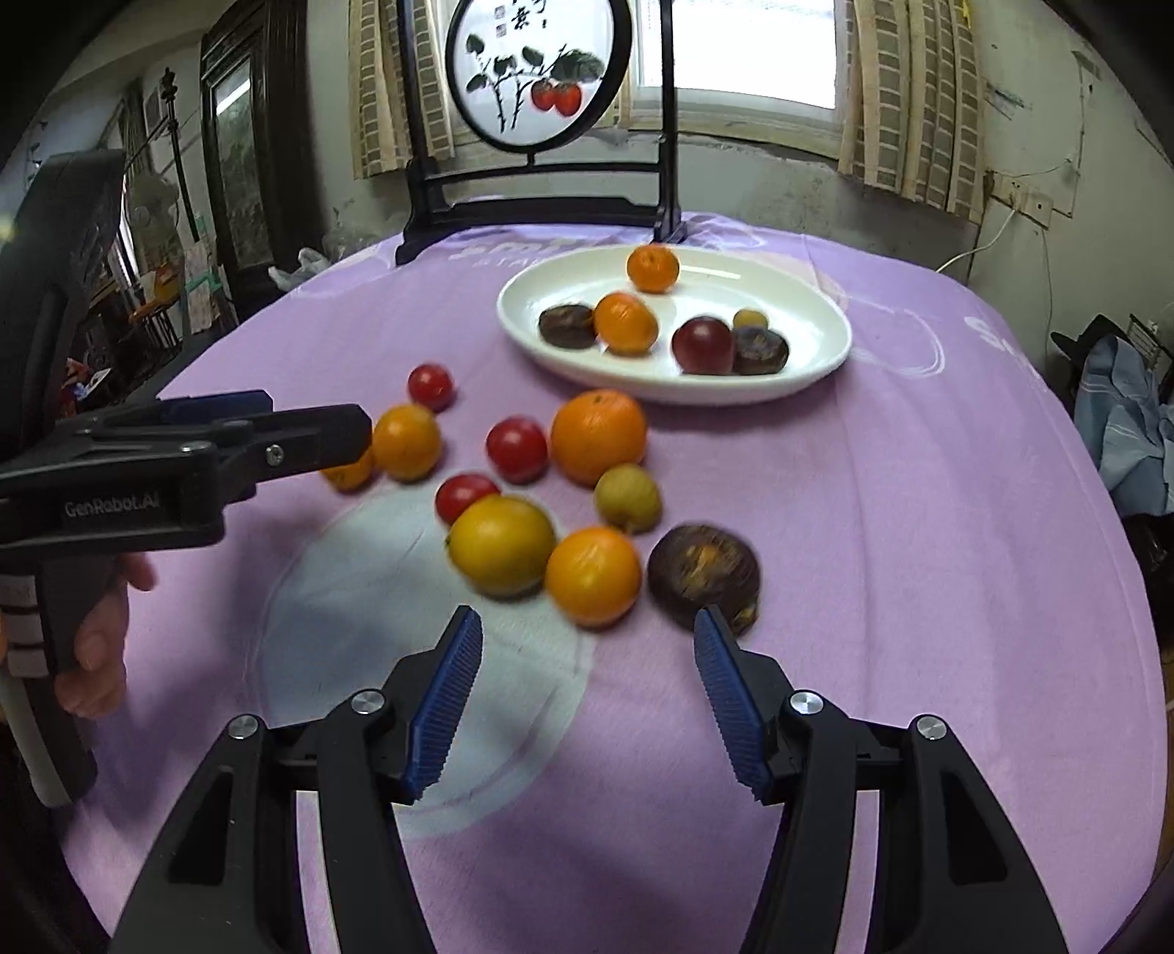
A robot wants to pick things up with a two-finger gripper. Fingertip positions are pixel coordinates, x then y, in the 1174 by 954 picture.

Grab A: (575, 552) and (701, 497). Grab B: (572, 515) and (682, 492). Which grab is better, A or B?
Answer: B

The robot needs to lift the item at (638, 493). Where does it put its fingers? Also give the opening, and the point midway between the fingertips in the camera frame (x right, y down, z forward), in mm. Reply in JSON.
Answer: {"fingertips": [[477, 459], [663, 473]], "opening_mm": 90, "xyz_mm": [-11, -16, 211]}

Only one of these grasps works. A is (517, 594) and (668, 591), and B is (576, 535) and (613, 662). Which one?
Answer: B

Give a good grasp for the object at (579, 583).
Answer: [[581, 677], [619, 525]]

